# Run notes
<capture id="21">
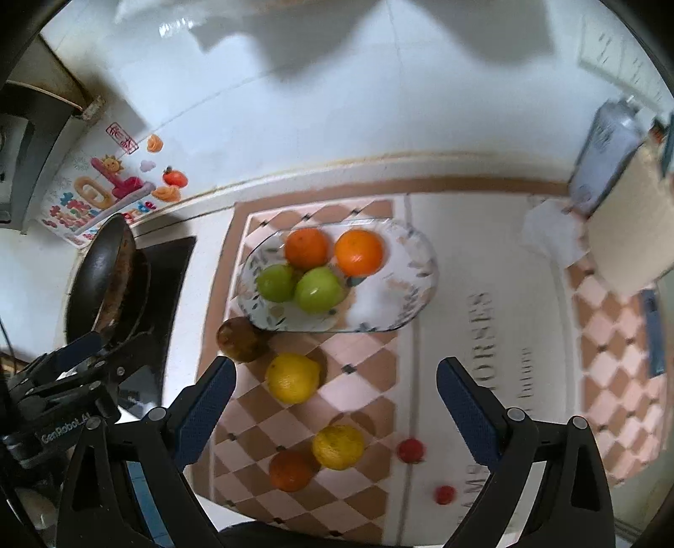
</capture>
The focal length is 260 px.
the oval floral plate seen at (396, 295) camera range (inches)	12.9
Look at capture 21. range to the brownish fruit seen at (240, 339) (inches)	12.3
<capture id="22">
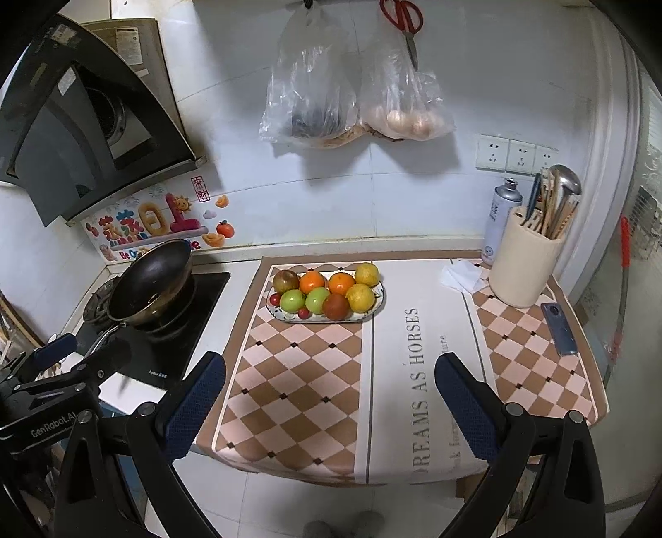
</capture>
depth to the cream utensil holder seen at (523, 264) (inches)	17.0
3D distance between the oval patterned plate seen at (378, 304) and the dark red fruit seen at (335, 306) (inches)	4.0
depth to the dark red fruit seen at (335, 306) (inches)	20.1
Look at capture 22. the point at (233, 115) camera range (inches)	18.8
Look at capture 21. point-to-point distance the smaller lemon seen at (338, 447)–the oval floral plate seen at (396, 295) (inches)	7.7
